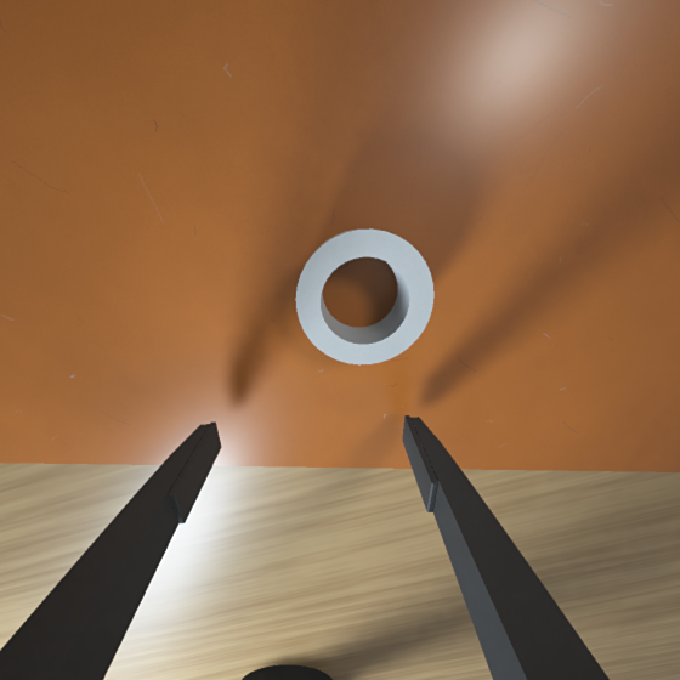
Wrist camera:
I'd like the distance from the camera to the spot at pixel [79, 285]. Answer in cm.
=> 11 centimeters.
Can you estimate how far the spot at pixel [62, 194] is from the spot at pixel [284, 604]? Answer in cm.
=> 28 centimeters.
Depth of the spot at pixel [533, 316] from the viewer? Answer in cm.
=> 12 centimeters.
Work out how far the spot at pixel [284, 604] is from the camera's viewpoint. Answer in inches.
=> 8 inches.
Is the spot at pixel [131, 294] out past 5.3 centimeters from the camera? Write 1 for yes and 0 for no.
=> 1
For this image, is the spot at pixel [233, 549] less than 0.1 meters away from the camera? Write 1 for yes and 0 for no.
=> 0
